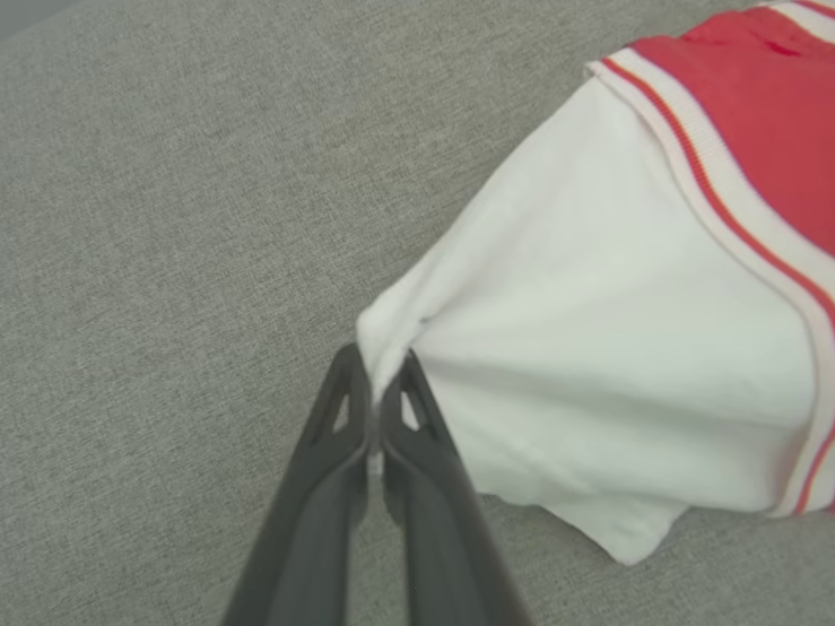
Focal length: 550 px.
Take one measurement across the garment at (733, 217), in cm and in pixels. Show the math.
True size ≈ 14.9 cm
Edges: (695, 28), (794, 512)
Apparent size = √((794 − 695)² + (512 − 28)²) = 494 px
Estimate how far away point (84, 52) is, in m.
0.23
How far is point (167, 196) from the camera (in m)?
0.20
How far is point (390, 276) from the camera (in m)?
0.18
